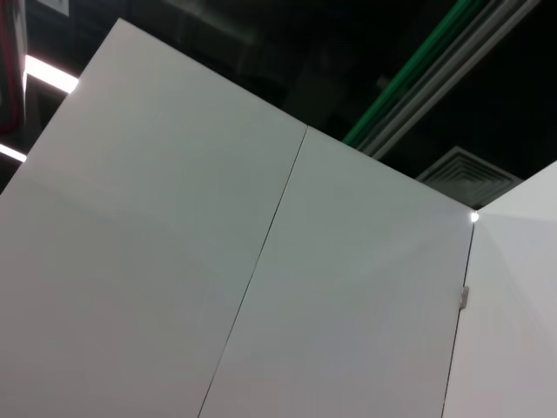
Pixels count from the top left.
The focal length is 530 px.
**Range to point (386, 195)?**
968 millimetres

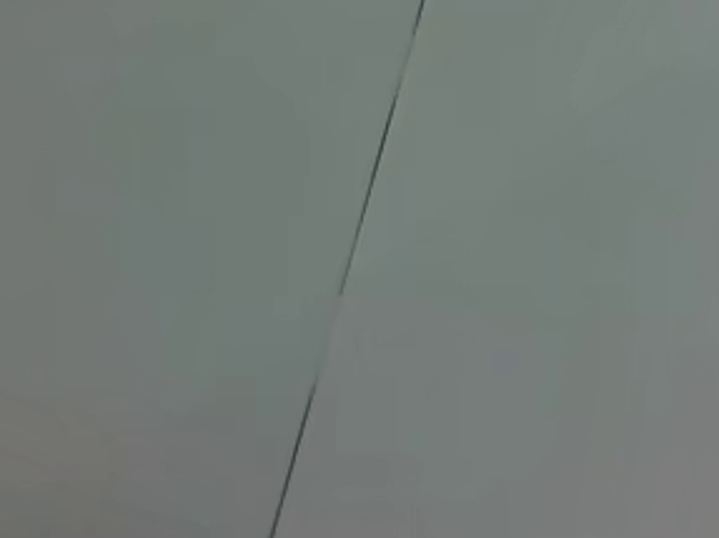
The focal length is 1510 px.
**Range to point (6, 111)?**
755 millimetres

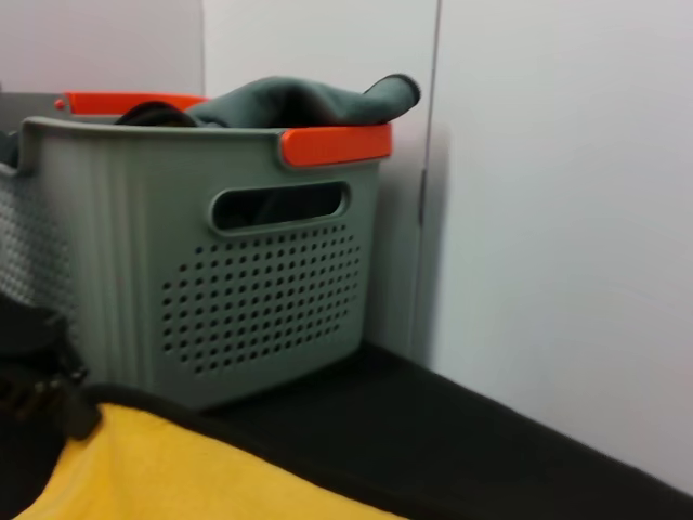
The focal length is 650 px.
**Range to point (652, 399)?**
438 millimetres

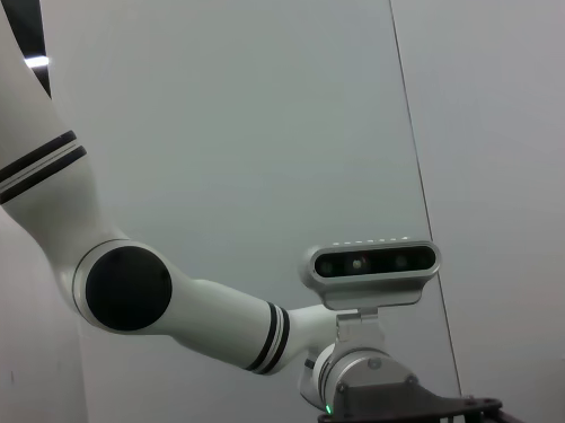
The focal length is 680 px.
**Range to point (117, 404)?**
745 millimetres

